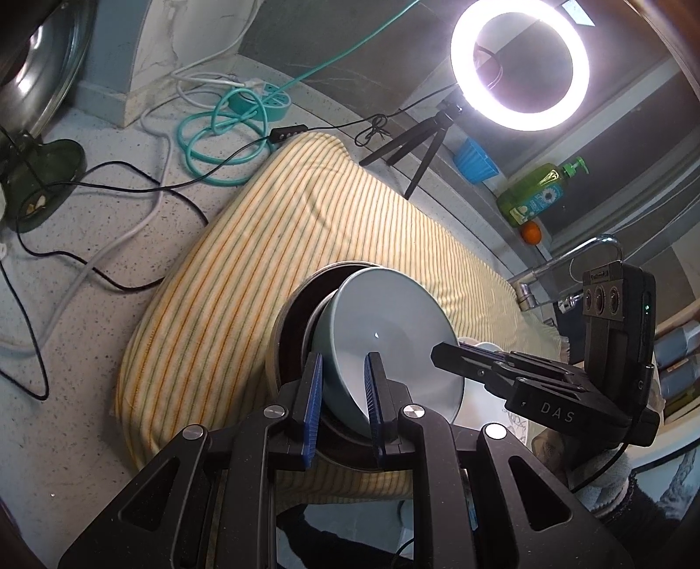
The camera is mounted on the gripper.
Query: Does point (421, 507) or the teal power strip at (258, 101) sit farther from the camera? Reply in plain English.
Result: The more distant is the teal power strip at (258, 101).
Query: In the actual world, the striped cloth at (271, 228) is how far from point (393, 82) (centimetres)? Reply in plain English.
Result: ~39 centimeters
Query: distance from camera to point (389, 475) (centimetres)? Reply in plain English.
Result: Estimated at 21 centimeters.
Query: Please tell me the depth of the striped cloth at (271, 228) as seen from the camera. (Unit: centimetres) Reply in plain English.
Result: Around 25 centimeters.
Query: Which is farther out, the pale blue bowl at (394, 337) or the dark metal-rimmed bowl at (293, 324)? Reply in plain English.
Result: It's the pale blue bowl.
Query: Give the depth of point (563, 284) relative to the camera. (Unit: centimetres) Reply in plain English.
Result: Depth: 70 centimeters.
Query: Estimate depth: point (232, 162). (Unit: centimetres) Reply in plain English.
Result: Approximately 29 centimeters.
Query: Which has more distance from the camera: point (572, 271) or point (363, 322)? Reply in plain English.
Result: Looks like point (572, 271).
